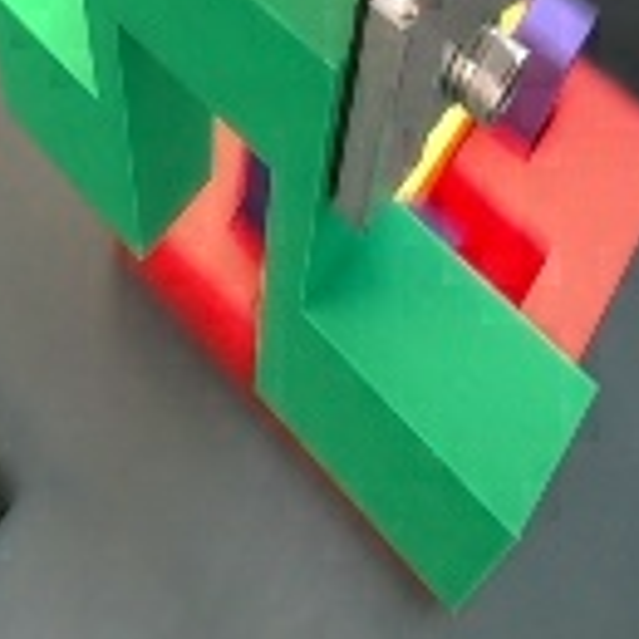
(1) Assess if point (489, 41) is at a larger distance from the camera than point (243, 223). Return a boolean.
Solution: false
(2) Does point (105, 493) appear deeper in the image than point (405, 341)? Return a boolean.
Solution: true
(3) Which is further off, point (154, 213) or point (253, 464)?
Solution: point (253, 464)
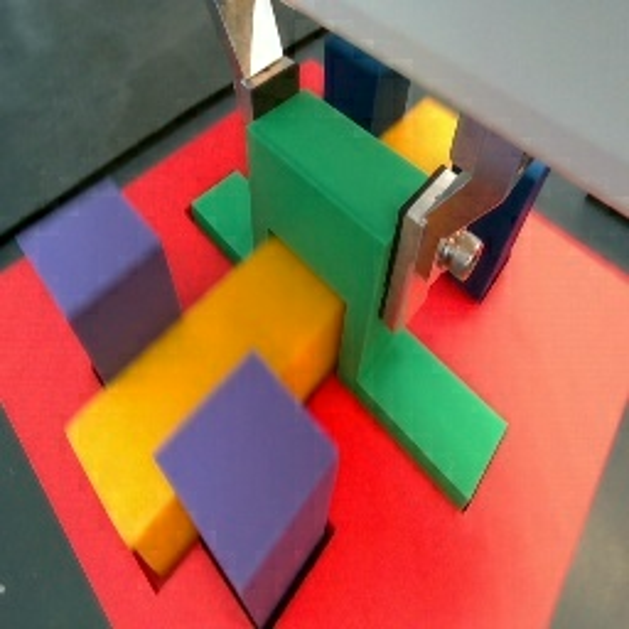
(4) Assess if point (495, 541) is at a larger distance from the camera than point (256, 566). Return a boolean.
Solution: true
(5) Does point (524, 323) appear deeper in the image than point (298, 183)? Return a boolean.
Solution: true
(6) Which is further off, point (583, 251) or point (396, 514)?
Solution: point (583, 251)
